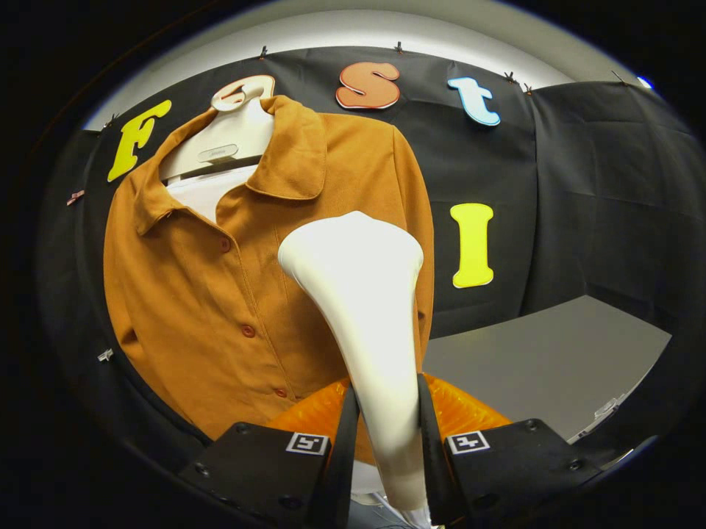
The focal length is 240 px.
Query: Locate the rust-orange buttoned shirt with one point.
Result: x=207, y=294
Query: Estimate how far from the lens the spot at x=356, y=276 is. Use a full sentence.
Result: The camera is separated from the spot at x=356, y=276 by 4.9 inches.
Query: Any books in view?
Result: no
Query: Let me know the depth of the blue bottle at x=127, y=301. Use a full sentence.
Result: I can't find the blue bottle in this picture.
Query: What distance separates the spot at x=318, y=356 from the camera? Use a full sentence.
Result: The z-distance from the camera to the spot at x=318, y=356 is 9.2 inches.
